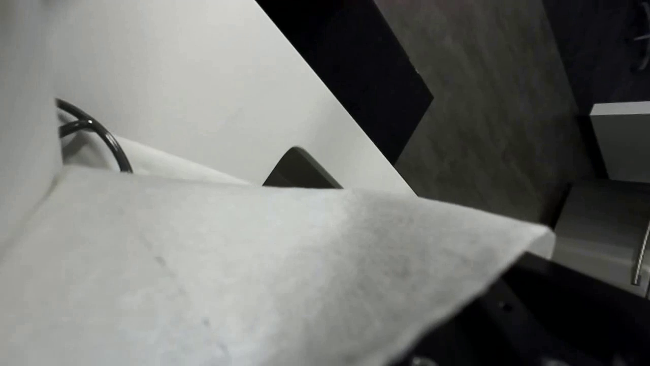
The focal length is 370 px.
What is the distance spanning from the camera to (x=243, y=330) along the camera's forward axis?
0.085 meters

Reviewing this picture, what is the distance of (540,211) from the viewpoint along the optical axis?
9.475ft

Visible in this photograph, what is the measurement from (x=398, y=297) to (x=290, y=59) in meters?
0.383

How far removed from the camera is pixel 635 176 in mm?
3299

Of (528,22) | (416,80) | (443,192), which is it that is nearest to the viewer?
(416,80)

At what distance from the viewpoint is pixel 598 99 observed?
330.2 cm

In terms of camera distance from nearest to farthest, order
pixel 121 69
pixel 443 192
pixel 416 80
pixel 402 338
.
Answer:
pixel 402 338 → pixel 121 69 → pixel 416 80 → pixel 443 192

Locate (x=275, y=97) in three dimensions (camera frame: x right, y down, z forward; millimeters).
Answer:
(-59, -98, 421)

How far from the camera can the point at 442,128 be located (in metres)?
2.006

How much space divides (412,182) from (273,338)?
188.0 cm

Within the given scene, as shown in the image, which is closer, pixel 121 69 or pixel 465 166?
pixel 121 69

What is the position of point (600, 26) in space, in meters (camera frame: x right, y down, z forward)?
(2.302, -1.331, 3.150)

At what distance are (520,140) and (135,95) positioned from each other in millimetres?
2693

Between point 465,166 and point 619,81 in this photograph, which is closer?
point 465,166

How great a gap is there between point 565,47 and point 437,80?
1578mm

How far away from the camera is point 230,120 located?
15.38 inches

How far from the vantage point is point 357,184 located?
0.512 meters

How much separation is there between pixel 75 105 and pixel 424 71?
5.820 ft

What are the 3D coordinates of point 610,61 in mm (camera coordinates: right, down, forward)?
(2557, -1108, 3374)

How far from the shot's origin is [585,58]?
119.70 inches

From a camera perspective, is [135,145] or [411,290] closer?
[411,290]

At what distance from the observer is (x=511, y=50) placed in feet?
7.728

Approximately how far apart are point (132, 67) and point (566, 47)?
331.2 cm
